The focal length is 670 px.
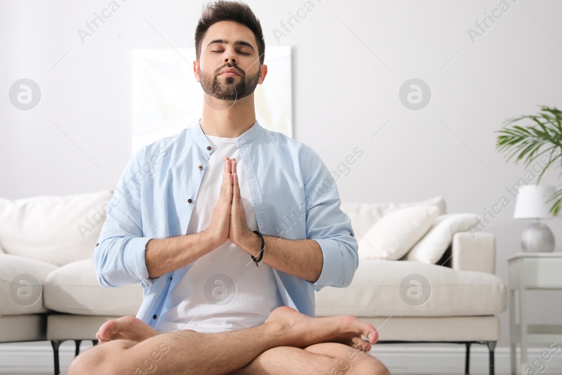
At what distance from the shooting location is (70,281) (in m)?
3.08

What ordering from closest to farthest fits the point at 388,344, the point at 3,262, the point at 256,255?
the point at 256,255, the point at 3,262, the point at 388,344

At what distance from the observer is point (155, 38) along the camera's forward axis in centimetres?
436

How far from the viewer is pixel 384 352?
153 inches

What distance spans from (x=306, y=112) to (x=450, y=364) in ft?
5.76

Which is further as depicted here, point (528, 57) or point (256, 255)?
point (528, 57)

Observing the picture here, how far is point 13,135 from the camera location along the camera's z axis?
4.36 meters

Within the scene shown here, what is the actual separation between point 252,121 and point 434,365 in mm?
2639

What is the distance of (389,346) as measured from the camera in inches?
155

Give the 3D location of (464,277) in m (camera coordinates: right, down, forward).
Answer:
(0.84, 0.41, 3.04)

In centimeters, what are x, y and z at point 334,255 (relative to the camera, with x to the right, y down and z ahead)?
(12, 16, 155)

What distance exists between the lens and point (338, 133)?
4.20m

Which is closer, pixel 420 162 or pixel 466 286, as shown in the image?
pixel 466 286

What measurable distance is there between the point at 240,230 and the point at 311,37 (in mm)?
3003

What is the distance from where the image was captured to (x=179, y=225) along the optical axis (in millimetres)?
1659

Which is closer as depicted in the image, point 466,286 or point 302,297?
point 302,297

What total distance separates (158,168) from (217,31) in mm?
375

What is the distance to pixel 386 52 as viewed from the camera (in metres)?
4.21

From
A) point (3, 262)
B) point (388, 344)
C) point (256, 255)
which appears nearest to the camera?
point (256, 255)

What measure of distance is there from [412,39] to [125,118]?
1.88 metres

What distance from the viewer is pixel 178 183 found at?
5.49ft

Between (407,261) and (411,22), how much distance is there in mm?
1699

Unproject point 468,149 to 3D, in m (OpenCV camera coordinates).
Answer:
(1.16, -0.24, 4.09)
